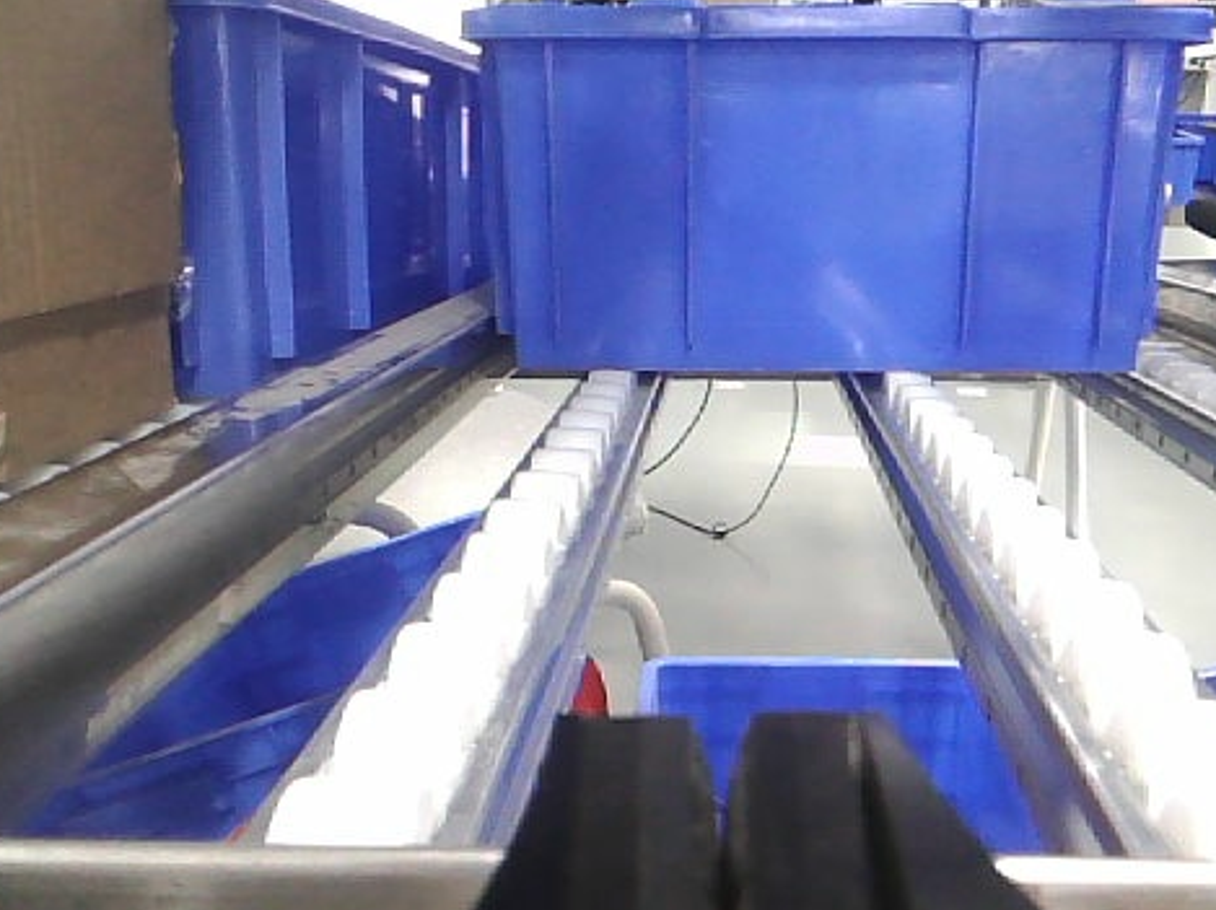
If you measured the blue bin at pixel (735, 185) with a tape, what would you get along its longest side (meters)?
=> 0.332 m
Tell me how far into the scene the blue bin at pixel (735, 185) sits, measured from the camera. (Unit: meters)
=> 0.623 m
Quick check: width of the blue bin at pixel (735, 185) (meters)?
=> 0.174 m
